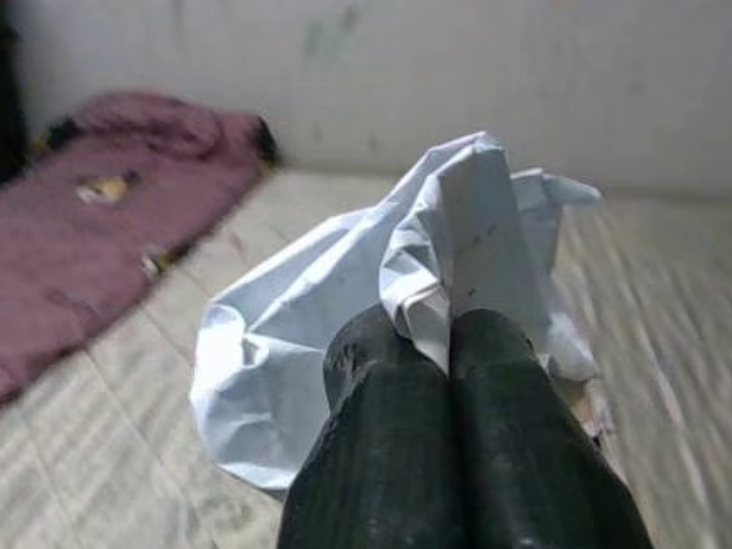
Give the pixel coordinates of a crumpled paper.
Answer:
(396,303)

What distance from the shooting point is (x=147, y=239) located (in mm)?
1075

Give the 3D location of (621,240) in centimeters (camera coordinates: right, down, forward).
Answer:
(42.6, -5.5, 114.4)

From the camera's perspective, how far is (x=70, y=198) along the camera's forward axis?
122.5 cm

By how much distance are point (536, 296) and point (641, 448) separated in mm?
647

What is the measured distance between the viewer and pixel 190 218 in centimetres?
115.8

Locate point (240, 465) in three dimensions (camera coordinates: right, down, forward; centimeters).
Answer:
(-2.2, 3.4, 12.0)

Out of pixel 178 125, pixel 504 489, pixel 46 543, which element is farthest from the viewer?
pixel 178 125

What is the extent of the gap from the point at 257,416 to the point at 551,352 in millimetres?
57

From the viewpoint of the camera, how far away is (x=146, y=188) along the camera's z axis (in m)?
1.26

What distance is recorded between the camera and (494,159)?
113 millimetres

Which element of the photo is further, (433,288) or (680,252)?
(680,252)

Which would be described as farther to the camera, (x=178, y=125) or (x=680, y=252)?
(x=178, y=125)

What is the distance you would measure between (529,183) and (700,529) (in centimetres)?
60.3

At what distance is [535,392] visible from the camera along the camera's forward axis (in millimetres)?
71

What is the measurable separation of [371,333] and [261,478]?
45 millimetres

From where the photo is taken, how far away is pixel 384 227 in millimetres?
114

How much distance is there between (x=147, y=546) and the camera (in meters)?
0.59
